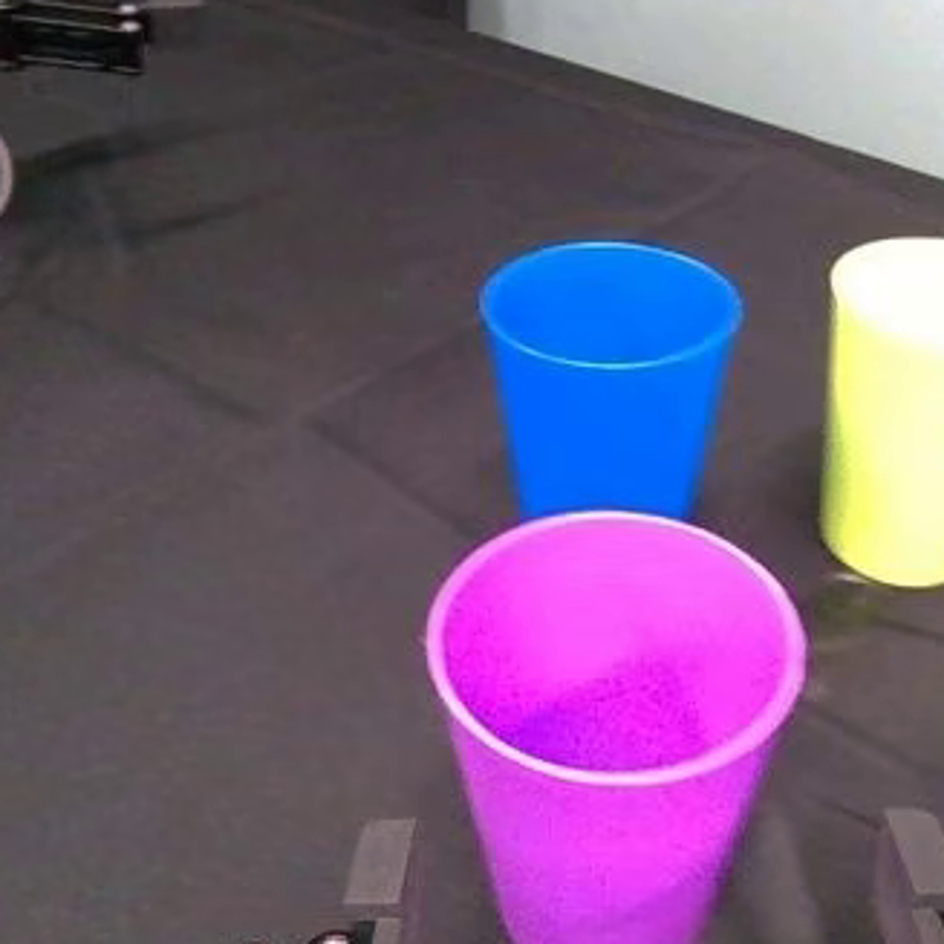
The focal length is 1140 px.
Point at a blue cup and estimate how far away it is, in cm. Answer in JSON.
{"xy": [610, 376], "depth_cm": 26.3}
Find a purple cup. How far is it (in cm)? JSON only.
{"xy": [616, 743], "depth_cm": 24.4}
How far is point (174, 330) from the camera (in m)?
0.428
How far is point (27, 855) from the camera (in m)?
0.251
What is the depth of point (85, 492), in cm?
35.1
